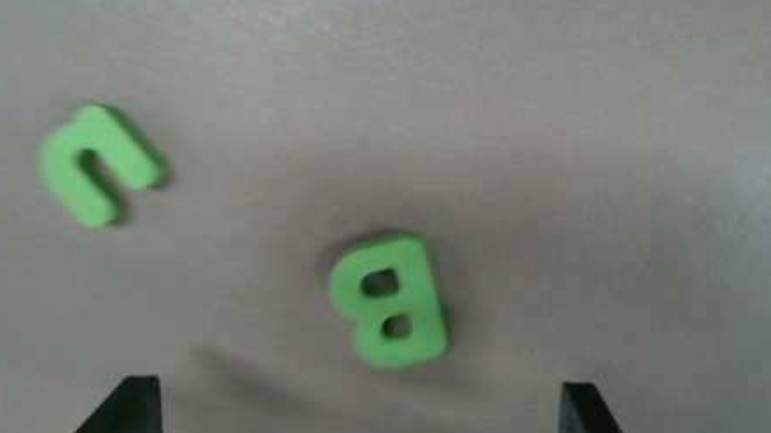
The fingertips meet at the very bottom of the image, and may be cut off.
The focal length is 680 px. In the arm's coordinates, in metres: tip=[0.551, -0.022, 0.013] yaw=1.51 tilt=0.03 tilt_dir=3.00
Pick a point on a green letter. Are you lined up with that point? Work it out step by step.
Green letter: at (382, 281)
Spot straight below the gripper: (366, 381)
Gap right in the picture ≈ 0.005 m
Gap up in the picture ≈ 0.028 m
Picture right, in the arm's axes = (cos(yaw), sin(yaw)) = (cos(1.51), sin(1.51)) = (0.061, 0.998)
Picture up, in the arm's axes = (-sin(yaw), cos(yaw)) = (-0.998, 0.061)
Move = gap right × picture right + gap up × picture up = 0.005 × (0.061, 0.998) + 0.028 × (-0.998, 0.061) = (-0.028, 0.007) m
New position = tip + move = (0.551, -0.022) + (-0.028, 0.007) = (0.523, -0.015) m
Length of the move = √((-0.028)² + 0.007²) = 0.029 m
Lined up (within 0.02 m)? 0.029 ≥ 0.02, so no
